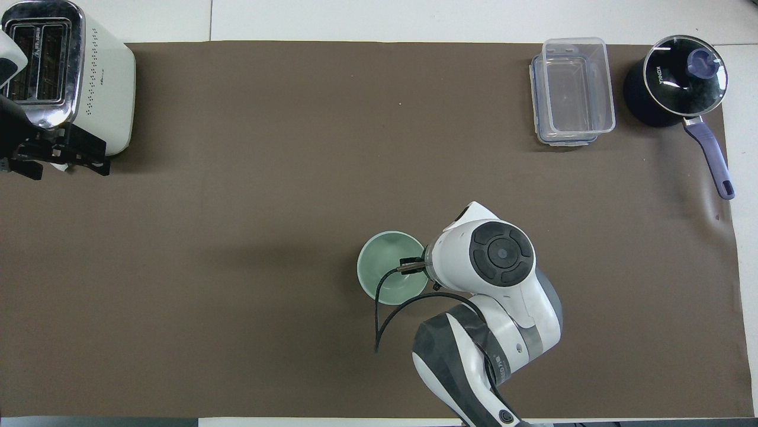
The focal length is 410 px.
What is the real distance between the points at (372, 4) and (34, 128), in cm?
71.1
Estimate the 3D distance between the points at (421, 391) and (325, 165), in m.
0.505
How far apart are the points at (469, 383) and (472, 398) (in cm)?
1.5
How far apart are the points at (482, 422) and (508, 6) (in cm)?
86.9
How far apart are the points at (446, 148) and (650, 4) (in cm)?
57.3
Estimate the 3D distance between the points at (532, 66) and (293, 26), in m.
0.536
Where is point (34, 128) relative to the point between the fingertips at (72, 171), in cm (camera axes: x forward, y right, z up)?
-9.9, 3.5, 3.5
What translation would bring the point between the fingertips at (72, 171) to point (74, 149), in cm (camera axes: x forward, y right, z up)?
-8.7, 6.8, 1.5
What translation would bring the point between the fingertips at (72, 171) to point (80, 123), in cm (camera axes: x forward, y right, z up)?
19.2, -13.0, 10.6
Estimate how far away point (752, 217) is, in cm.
85.2
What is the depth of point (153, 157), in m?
0.875
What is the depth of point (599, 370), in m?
0.817
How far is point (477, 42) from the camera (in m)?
0.901
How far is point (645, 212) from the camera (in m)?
0.851
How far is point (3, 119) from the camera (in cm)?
39.9
